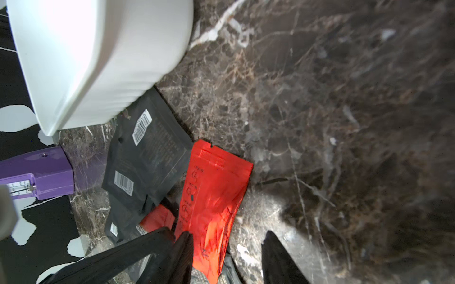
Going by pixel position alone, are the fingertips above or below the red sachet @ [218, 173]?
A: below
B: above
A: below
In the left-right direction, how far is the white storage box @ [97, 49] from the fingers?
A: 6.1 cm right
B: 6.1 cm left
B: 6.1 cm left
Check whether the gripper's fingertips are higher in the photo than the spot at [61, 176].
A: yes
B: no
B: no
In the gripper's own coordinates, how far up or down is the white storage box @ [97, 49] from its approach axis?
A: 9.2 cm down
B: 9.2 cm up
B: 9.2 cm up
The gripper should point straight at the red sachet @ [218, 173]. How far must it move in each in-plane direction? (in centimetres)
0.5 cm left, 1.8 cm up
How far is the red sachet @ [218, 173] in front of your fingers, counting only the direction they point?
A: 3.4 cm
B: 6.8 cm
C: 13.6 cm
A: 3.4 cm
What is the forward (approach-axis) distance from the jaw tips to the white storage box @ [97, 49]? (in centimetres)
2.2 cm
